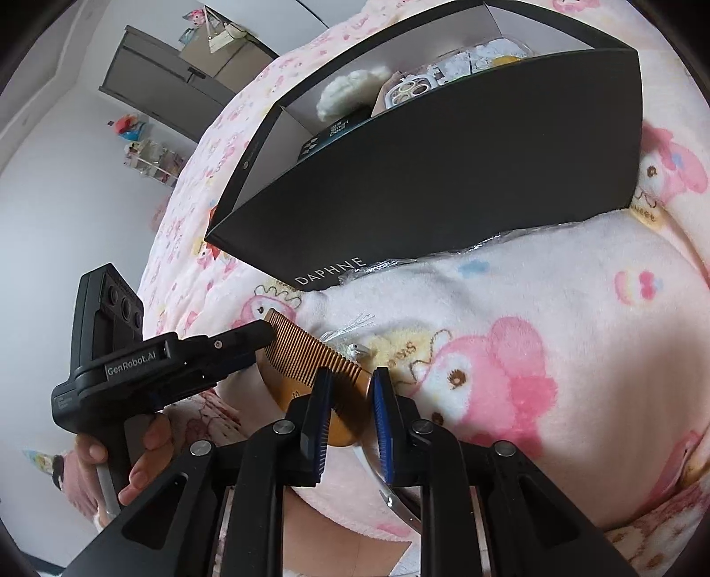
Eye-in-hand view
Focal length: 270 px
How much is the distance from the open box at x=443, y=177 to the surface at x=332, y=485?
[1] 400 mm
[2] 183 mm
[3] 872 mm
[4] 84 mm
[2] 183 mm
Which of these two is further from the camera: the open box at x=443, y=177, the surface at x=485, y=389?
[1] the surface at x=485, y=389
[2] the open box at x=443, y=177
[2] the open box at x=443, y=177
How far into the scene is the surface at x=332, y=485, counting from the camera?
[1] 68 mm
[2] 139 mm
[2] 139 mm
